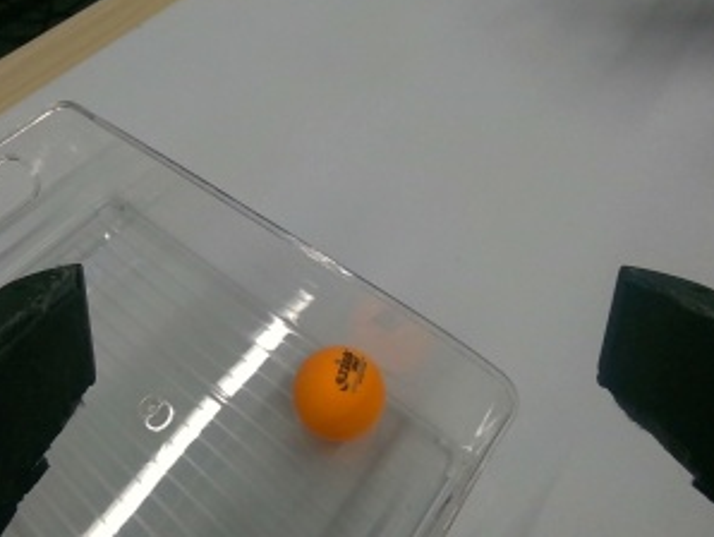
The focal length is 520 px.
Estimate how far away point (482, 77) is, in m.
0.389
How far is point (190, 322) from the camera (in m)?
0.281
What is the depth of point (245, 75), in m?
0.403
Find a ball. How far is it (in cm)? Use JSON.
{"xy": [339, 391], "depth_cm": 21.1}
